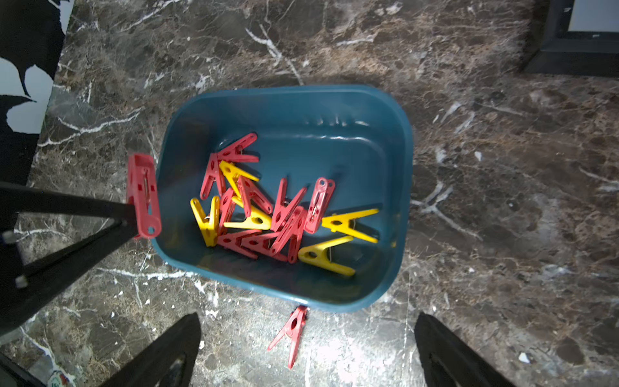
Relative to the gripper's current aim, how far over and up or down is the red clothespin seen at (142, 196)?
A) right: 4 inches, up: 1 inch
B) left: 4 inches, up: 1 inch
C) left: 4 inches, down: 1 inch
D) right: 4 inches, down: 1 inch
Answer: B
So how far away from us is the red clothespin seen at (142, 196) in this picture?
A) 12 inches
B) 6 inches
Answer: B
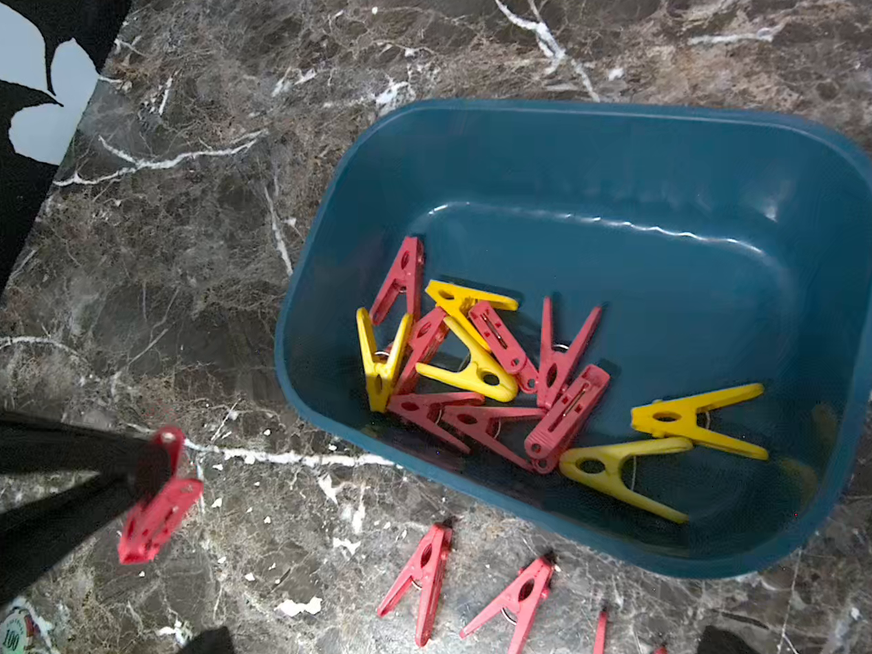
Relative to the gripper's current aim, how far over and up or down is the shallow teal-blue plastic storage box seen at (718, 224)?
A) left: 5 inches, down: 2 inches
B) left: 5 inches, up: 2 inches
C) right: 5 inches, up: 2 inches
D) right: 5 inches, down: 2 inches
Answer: C
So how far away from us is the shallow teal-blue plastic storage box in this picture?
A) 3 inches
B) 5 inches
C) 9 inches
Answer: C
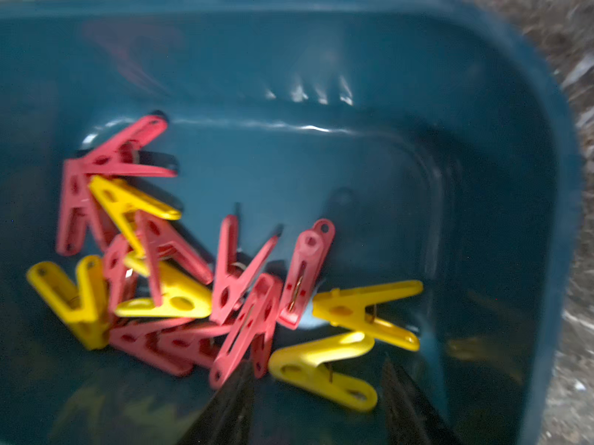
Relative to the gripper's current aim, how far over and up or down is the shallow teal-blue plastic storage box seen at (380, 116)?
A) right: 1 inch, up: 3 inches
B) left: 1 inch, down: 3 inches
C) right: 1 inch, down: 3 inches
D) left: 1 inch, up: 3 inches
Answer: A
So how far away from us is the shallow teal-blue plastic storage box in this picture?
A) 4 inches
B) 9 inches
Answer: A
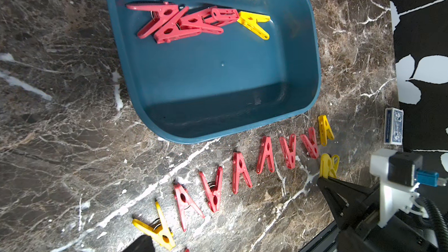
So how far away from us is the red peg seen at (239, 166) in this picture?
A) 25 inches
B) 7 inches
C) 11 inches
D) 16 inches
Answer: C
